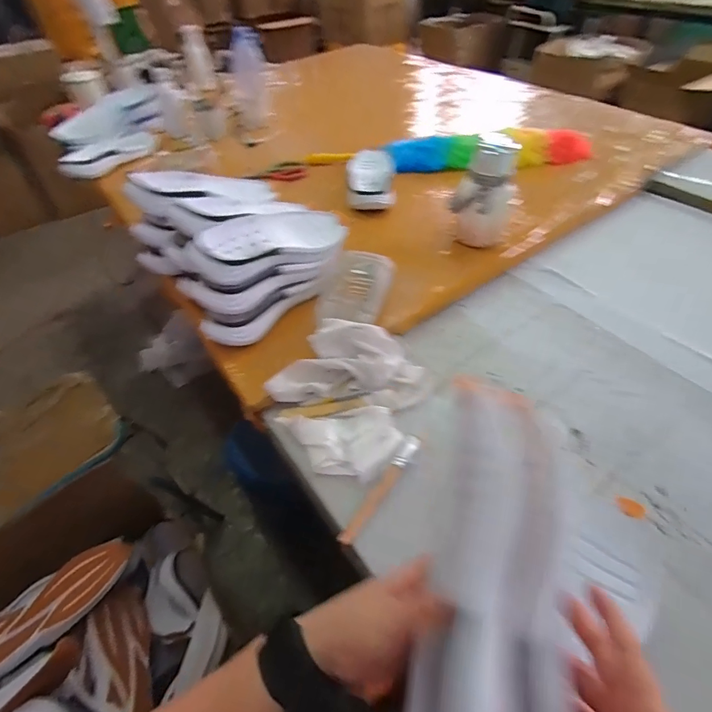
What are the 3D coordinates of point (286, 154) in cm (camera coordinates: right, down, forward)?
(-21.3, -61.9, 125.7)

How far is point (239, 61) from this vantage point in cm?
119.7

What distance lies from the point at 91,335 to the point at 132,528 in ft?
3.99

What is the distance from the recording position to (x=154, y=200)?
2.316ft

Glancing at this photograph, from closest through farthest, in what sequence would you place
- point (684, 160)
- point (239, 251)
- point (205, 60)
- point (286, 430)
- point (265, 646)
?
point (265, 646) → point (286, 430) → point (239, 251) → point (684, 160) → point (205, 60)

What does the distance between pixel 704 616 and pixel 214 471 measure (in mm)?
1220

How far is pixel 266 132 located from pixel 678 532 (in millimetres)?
1383

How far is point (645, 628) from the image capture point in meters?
0.39

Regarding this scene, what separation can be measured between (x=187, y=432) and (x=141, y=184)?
0.96 meters

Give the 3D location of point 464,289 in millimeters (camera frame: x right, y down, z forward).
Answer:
(205, -126, 768)

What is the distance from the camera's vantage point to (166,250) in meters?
0.65

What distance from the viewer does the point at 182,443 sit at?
138.4 cm

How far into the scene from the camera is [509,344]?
0.66 metres

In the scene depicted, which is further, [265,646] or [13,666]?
[13,666]

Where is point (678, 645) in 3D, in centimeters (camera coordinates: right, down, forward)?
(34.3, 30.7, 43.4)

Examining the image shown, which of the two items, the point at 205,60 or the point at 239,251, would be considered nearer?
the point at 239,251

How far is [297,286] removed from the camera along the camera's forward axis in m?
0.67

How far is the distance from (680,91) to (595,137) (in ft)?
4.96

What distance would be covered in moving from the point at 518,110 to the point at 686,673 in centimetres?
140.6

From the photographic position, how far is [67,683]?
2.206 ft

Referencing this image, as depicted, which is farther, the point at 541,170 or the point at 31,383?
the point at 31,383

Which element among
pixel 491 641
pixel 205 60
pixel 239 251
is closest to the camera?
pixel 491 641

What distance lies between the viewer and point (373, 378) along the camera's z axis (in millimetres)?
575
